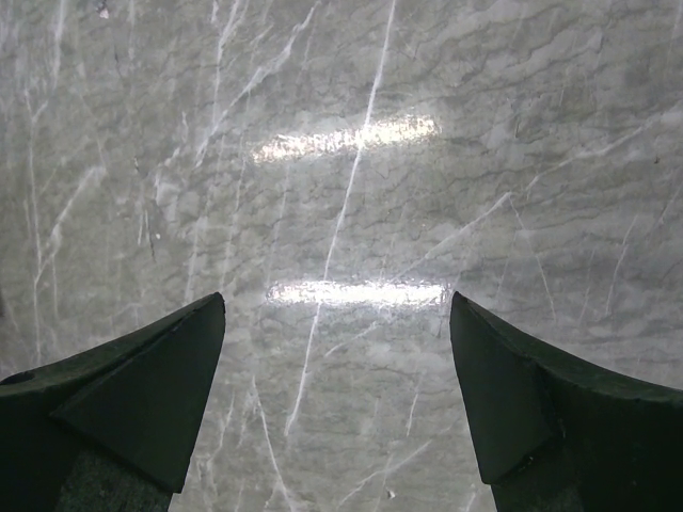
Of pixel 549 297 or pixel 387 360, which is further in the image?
pixel 387 360

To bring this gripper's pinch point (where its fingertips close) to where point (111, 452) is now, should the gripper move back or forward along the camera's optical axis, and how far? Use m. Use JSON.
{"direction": "back", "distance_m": 0.069}

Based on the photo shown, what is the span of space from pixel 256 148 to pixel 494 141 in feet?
0.466

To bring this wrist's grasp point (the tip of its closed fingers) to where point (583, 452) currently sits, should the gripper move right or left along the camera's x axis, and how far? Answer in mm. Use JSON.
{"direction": "right", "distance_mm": 41}

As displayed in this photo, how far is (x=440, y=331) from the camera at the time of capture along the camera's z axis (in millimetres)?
239

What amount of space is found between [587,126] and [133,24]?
288mm

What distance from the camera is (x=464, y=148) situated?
21.4cm

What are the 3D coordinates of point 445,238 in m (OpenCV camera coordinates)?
(0.052, -0.008, 0.227)

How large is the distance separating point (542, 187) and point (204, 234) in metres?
0.217

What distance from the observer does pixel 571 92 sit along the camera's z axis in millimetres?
190

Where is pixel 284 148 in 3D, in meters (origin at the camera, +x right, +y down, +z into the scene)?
(-0.040, -0.064, 0.255)

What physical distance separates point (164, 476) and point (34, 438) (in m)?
0.049

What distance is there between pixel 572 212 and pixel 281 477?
0.271m

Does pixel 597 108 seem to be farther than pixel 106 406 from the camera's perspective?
Yes

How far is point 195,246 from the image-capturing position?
0.300 m

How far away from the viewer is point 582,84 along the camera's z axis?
0.188 m

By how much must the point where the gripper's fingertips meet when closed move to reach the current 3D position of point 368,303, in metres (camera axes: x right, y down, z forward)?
(0.016, 0.011, 0.105)

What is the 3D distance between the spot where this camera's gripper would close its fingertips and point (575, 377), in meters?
0.087

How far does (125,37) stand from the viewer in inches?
11.29

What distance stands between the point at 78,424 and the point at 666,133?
8.96 inches

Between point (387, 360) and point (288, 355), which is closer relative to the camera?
point (387, 360)

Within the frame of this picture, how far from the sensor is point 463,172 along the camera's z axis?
21.6 cm

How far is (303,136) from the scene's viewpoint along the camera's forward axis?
0.814 feet

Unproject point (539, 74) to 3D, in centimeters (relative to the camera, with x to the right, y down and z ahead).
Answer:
(8.8, -8.4, 19.4)

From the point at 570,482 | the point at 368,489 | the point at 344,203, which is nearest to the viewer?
the point at 570,482

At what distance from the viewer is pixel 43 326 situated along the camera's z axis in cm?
39.9

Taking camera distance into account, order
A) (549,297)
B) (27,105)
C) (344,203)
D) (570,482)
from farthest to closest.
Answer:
(27,105) → (344,203) → (549,297) → (570,482)
